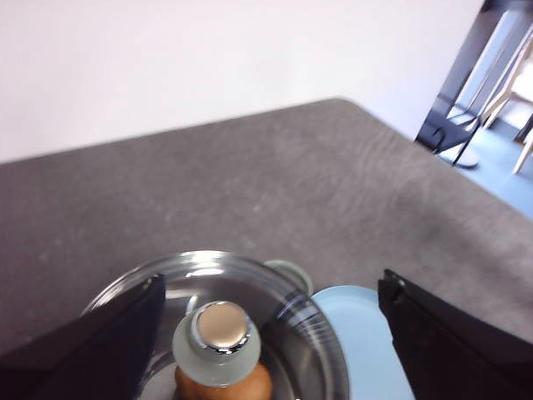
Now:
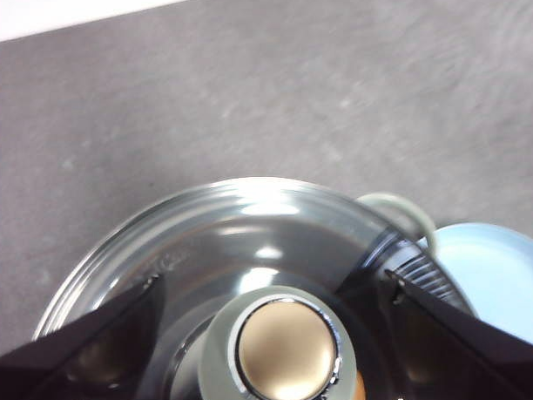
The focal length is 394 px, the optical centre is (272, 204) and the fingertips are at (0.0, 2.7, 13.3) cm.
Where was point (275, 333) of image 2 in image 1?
[216, 318]
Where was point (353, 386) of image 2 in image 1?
[256, 352]
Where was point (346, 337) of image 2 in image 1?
[254, 328]
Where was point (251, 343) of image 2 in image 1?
[204, 322]
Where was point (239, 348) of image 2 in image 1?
[198, 324]
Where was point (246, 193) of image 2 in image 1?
[190, 261]
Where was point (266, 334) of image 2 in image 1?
[212, 318]
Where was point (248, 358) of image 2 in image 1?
[203, 328]
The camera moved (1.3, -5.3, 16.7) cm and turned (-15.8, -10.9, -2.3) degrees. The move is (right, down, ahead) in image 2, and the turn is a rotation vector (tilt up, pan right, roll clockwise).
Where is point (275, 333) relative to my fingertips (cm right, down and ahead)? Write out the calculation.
In image 1: (216, 318)
Lens distortion: small
Corrected for the turn = (216, 318) rotated by (15.8, 10.9, 2.3) degrees = (290, 205)
Parallax in y = 205 - 333 = -128 px
Pixels from centre = 205 - 204 = 1 px
Depth = (focal length * move down - pixels from centre * move ahead) / parallax = (394 * (-5.3) - 1 * 16.7) / (-128) = (-2088.2 - 16.7) / (-128) = -2104.9 / (-128) = 16.4 cm
Right of the camera = (x - centre x) * depth / focal length = (275 - 272) * 16.4 / 394 = 0.1 cm
Down from the camera = (y - centre y) * depth / focal length = (333 - 204) * 16.4 / 394 = 5.4 cm
From the fingertips = (right, down, depth) - fingertips = (0.1, 5.4, 16.4) - (0.0, 2.7, 13.3) = (0.1, 2.7, 3.1) cm
Would the fingertips close on that exact spot? no
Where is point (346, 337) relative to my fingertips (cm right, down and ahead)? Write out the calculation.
In image 1: (254, 328)
Lens distortion: small
Corrected for the turn = (254, 328) rotated by (15.8, 10.9, 2.3) degrees = (326, 216)
Parallax in y = 216 - 337 = -121 px
Pixels from centre = 216 - 204 = 12 px
Depth = (focal length * move down - pixels from centre * move ahead) / parallax = (394 * (-5.3) - 12 * 16.7) / (-121) = (-2088.2 - 200.4) / (-121) = -2288.6 / (-121) = 18.9 cm
Right of the camera = (x - centre x) * depth / focal length = (346 - 272) * 18.9 / 394 = 3.5 cm
Down from the camera = (y - centre y) * depth / focal length = (337 - 204) * 18.9 / 394 = 6.4 cm
From the fingertips = (right, down, depth) - fingertips = (3.5, 6.4, 18.9) - (0.0, 2.7, 13.3) = (3.5, 3.7, 5.6) cm
Would the fingertips close on that exact spot? no
